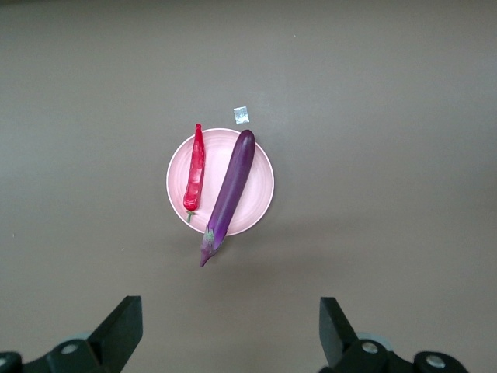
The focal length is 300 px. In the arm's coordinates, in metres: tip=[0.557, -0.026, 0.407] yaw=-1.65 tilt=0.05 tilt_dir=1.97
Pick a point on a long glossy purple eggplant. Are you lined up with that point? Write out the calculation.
Long glossy purple eggplant: pixel (244, 149)
Spot straight below the gripper: (255, 199)
Error right in the picture ~ -0.017 m
Error up in the picture ~ 0.091 m
Picture right, in the arm's axes = (cos(yaw), sin(yaw)) = (cos(-1.65), sin(-1.65)) = (-0.079, -0.997)
Picture up, in the arm's axes = (-sin(yaw), cos(yaw)) = (0.997, -0.079)
Move = error right * picture right + error up * picture up = -0.017 * (-0.079, -0.997) + 0.091 * (0.997, -0.079) = (0.092, 0.010) m
Goal = tip + move = (0.557, -0.026) + (0.092, 0.010) = (0.649, -0.016) m
Length of the move = sqrt(0.092**2 + 0.010**2) = 0.093 m
Lined up (within 0.02 m)? 0.093 >= 0.02, so no
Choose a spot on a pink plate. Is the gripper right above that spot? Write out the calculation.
Pink plate: pixel (220, 140)
Spot straight below the gripper: (255, 199)
Error right in the picture ~ -0.064 m
Error up in the picture ~ 0.109 m
Picture right, in the arm's axes = (cos(yaw), sin(yaw)) = (cos(-1.65), sin(-1.65)) = (-0.079, -0.997)
Picture up, in the arm's axes = (-sin(yaw), cos(yaw)) = (0.997, -0.079)
Move = error right * picture right + error up * picture up = -0.064 * (-0.079, -0.997) + 0.109 * (0.997, -0.079) = (0.114, 0.055) m
Goal = tip + move = (0.557, -0.026) + (0.114, 0.055) = (0.671, 0.029) m
Length of the move = sqrt(0.114**2 + 0.055**2) = 0.127 m
Lined up (within 0.02 m)? 0.127 >= 0.02, so no
